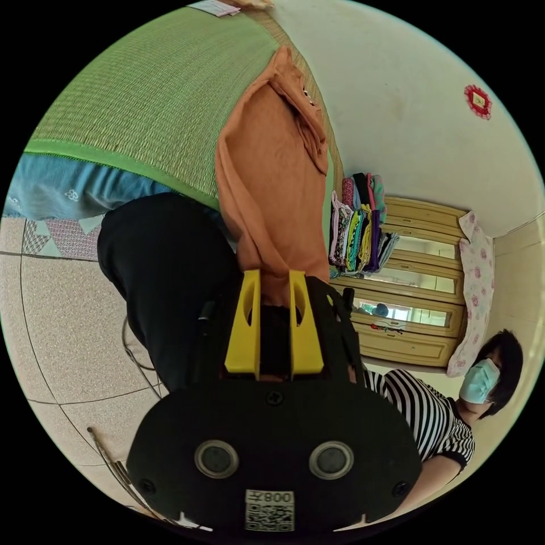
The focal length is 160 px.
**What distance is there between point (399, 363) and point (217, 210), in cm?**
237.6 cm

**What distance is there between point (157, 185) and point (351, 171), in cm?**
187.0 cm

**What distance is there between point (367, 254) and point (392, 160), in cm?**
111.0 cm

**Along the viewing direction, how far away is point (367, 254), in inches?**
37.5 in

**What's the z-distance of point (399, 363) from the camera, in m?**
1.461 m

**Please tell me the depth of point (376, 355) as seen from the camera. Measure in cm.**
161.3 cm

